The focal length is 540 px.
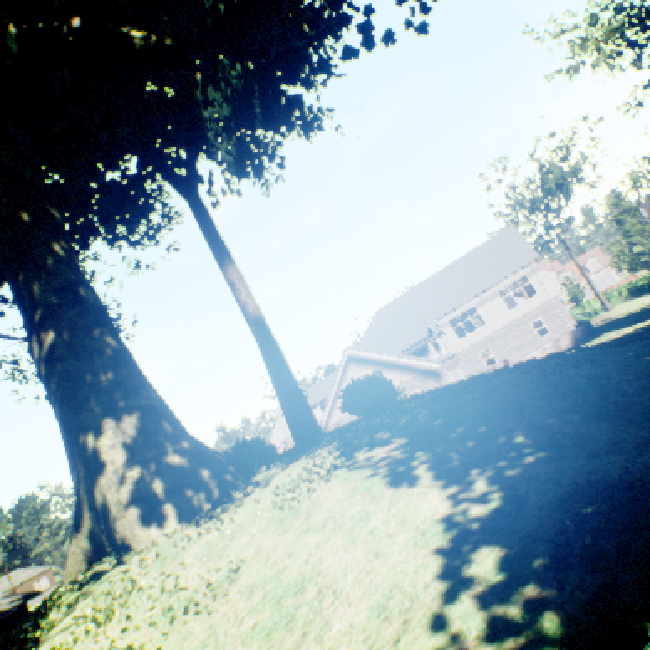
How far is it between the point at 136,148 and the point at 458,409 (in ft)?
45.4

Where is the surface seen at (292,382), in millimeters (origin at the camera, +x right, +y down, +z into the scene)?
(-940, 1736, 16166)

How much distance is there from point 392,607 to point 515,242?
1837 inches

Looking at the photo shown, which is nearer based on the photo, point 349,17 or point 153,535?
point 153,535

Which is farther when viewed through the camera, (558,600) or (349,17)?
(349,17)

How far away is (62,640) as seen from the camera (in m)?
9.01

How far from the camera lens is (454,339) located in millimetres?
47000

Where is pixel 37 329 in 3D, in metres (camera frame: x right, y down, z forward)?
(-6.27, 0.09, 12.13)

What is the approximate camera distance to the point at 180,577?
858 cm

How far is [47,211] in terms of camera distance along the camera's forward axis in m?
12.8

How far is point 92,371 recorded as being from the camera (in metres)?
12.0

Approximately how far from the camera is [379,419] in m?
12.9

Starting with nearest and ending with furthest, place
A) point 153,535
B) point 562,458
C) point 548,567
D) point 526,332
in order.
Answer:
1. point 548,567
2. point 562,458
3. point 153,535
4. point 526,332

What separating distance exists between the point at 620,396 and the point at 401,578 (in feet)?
15.0

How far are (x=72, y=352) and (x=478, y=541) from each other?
31.6 ft

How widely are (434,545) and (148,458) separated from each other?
7.52m

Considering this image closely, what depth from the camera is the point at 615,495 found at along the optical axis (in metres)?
5.35

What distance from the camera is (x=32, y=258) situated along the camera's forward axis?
40.3 ft

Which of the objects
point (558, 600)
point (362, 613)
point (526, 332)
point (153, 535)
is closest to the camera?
point (558, 600)

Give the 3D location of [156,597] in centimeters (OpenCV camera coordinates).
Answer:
(-252, 411, 827)

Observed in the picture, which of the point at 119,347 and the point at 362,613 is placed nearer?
the point at 362,613

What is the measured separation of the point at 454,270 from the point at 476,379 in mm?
40330

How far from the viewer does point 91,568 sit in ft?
37.3
